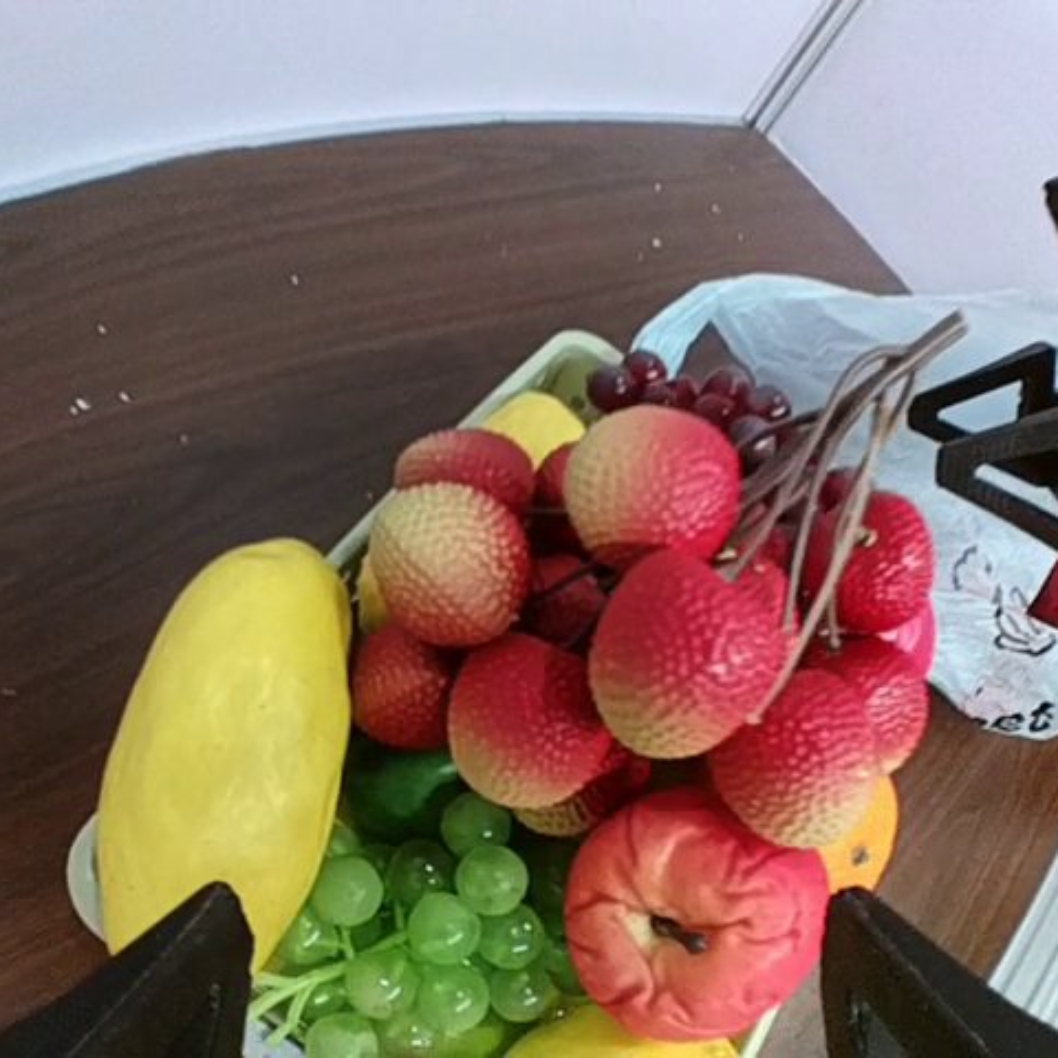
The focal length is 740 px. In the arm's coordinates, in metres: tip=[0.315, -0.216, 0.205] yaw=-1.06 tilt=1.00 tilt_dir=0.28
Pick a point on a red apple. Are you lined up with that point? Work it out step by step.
Red apple: pixel (695, 909)
Going straight down, the gripper lands at: (408, 937)
Gap right in the image ≈ 0.054 m
Gap up in the image ≈ 0.006 m
Image right, in the arm's axes = (cos(yaw), sin(yaw)) = (cos(-1.06), sin(-1.06)) = (0.489, -0.872)
Image up, in the arm's axes = (-sin(yaw), cos(yaw)) = (0.872, 0.489)
Move = gap right * image right + gap up * image up = 0.054 * (0.489, -0.872) + 0.006 * (0.872, 0.489) = (0.032, -0.044) m
Target = tip + move = (0.315, -0.216) + (0.032, -0.044) = (0.347, -0.260) m
Length of the move = sqrt(0.032^2 + (-0.044)^2) = 0.054 m
Lined up (within 0.02 m)? 0.054 >= 0.02, so no
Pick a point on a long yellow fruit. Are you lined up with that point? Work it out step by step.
Long yellow fruit: pixel (228, 737)
Going straight down, the gripper lands at: (408, 937)
Gap right in the image ≈ -0.048 m
Gap up in the image ≈ 0.037 m
Image right, in the arm's axes = (cos(yaw), sin(yaw)) = (cos(-1.06), sin(-1.06)) = (0.489, -0.872)
Image up, in the arm's axes = (-sin(yaw), cos(yaw)) = (0.872, 0.489)
Move = gap right * image right + gap up * image up = -0.048 * (0.489, -0.872) + 0.037 * (0.872, 0.489) = (0.009, 0.060) m
Target = tip + move = (0.315, -0.216) + (0.009, 0.060) = (0.324, -0.156) m
Length of the move = sqrt(0.009^2 + 0.060^2) = 0.061 m
Lined up (within 0.02 m)? 0.061 >= 0.02, so no
